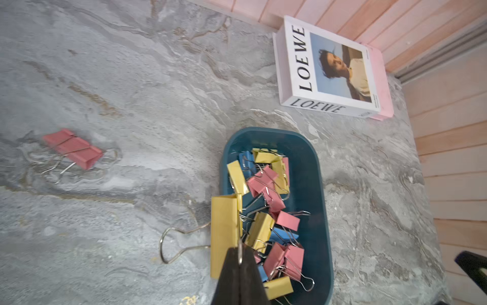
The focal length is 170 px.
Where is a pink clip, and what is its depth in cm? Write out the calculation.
Position in the image: (63, 141)
Edges: (66, 155), (78, 137)
Apparent size = √((78 − 66)² + (155 − 137)²) = 22 px
Physical size ≈ 2.6 cm
Distance = focal length × physical size ÷ apparent size = 170 × 2.6 ÷ 22 = 20.1 cm
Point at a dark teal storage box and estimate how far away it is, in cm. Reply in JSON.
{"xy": [307, 198], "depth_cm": 28.6}
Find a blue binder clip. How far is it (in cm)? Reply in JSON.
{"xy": [246, 157], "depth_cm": 28.9}
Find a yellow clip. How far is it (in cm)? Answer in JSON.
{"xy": [225, 217], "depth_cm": 11.6}
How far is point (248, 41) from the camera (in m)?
0.36
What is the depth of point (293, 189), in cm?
31.0
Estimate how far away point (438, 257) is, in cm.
46.1
